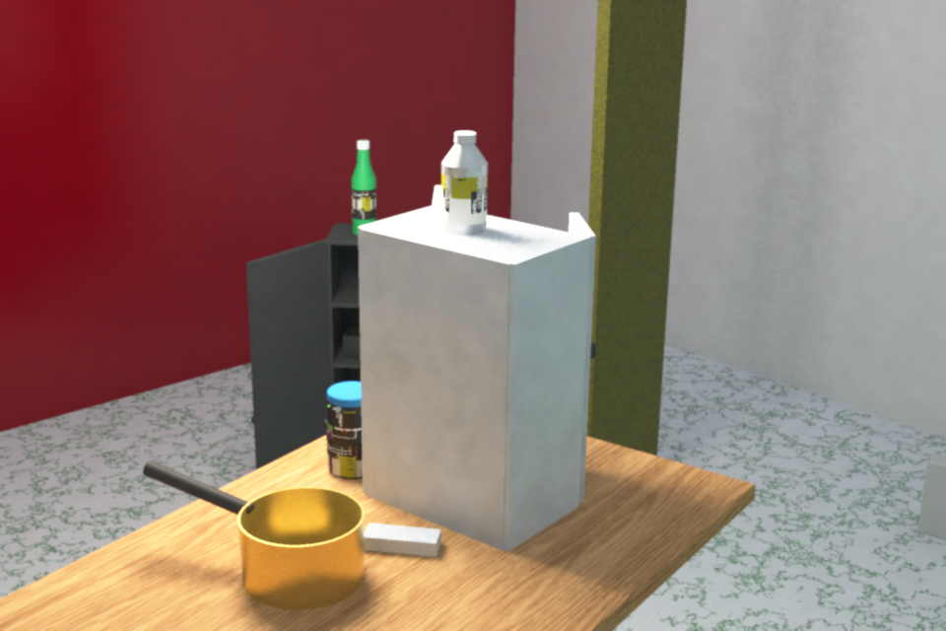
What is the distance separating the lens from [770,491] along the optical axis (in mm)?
3693

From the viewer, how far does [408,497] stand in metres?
1.922

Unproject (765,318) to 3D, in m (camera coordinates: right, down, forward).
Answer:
(1.030, 0.012, 4.487)

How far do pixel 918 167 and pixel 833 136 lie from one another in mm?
313

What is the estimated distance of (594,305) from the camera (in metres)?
3.253

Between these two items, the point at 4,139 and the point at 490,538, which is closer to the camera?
the point at 490,538

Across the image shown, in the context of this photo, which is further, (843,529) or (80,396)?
(80,396)

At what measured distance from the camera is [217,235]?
438.2 centimetres

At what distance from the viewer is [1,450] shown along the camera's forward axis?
389.3cm

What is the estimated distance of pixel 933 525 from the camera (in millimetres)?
3437

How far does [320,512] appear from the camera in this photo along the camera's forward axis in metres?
1.805

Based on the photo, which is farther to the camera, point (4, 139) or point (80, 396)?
point (80, 396)

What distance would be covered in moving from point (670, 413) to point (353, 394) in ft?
7.814

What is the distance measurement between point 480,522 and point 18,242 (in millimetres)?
2550

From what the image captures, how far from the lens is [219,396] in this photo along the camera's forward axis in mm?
4310

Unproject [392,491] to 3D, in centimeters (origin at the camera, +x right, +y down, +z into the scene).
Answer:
(-12.3, 26.8, 194.1)

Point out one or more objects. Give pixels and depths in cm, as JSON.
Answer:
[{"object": "bottle", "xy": [464, 187], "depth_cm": 179.4}, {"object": "block", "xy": [402, 539], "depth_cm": 180.5}]

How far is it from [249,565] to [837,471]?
2.556 metres
